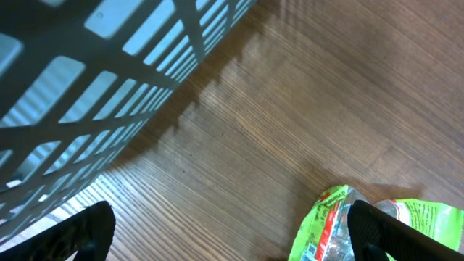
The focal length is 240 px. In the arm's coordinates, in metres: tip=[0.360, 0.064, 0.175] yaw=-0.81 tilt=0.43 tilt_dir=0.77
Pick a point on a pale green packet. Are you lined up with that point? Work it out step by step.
Pale green packet: pixel (321, 243)
Spot straight below the gripper: (232, 155)
Error right in the image ≈ 0.098 m
Error up in the image ≈ -0.092 m
Image right, in the arm's axes = (cos(yaw), sin(yaw)) = (cos(-0.81), sin(-0.81)) = (0.689, -0.724)
Image up, in the arm's axes = (-sin(yaw), cos(yaw)) = (0.724, 0.689)
Move = error right * image right + error up * image up = 0.098 * (0.689, -0.724) + (-0.092) * (0.724, 0.689) = (0.001, -0.134) m
Goal = tip + move = (0.360, 0.064) + (0.001, -0.134) = (0.361, -0.070) m
Length of the move = sqrt(0.001^2 + (-0.134)^2) = 0.134 m
Lined up (within 0.02 m)? 0.134 >= 0.02, so no
